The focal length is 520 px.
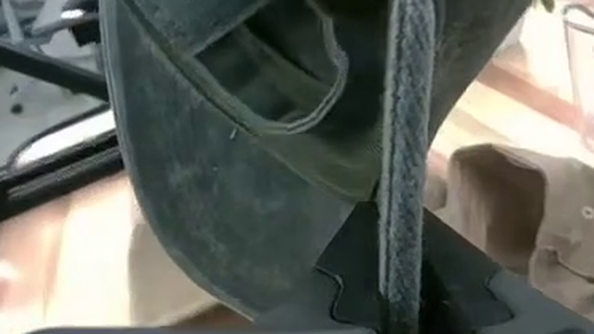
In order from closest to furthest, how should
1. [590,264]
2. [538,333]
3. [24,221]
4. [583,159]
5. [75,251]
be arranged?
[538,333] → [590,264] → [583,159] → [75,251] → [24,221]

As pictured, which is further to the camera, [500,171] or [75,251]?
[75,251]

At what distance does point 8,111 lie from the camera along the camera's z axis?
132.47 inches

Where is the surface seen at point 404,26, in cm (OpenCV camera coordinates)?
(1.4, -1.8, 6.5)

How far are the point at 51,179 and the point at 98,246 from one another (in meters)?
0.140

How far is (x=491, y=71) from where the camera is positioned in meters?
0.528

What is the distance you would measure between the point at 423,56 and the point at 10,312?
1.513 feet

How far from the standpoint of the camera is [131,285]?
0.418 m

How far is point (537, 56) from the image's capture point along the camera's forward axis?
52.3cm

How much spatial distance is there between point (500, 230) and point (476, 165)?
4.4 cm

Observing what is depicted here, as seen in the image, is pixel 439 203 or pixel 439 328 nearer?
pixel 439 328

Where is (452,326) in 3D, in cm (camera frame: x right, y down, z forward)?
(2.0, 2.0, 6.6)

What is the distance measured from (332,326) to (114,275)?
16.12 inches

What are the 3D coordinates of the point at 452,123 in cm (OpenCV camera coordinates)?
(14.5, -4.0, 47.2)

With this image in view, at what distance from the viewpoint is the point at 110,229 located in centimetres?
49.0

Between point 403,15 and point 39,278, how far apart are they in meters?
0.472

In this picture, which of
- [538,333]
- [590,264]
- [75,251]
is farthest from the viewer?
[75,251]

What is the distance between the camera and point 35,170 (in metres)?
0.596

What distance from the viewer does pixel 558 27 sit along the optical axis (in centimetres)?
56.3

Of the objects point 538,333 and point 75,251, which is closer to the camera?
point 538,333

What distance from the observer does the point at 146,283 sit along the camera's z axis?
41.0cm

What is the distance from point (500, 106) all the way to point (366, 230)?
1.401 feet

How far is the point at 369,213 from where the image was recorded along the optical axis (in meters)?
0.097
